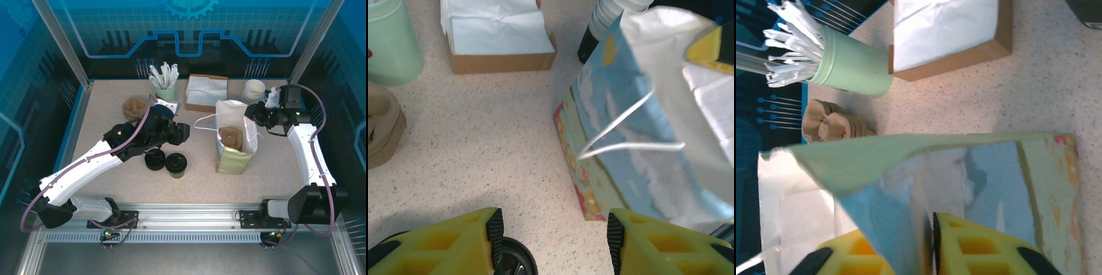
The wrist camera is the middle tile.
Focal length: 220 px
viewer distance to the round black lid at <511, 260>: 237 mm
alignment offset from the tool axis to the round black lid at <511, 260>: 46 mm to the left and 153 mm down
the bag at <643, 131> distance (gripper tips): 149 mm
